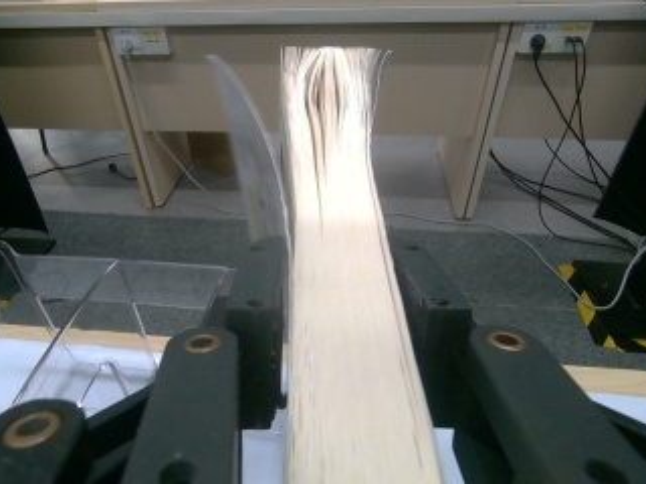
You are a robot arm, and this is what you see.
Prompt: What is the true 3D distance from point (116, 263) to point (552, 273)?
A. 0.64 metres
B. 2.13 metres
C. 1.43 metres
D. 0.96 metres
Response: C

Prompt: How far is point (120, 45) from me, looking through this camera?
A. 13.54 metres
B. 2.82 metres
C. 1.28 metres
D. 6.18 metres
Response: C

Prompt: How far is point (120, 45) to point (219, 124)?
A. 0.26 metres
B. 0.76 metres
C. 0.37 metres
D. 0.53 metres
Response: C

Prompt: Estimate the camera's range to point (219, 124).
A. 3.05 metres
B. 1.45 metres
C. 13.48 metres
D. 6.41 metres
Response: B

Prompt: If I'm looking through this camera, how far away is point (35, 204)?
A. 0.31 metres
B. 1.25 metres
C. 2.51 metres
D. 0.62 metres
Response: B

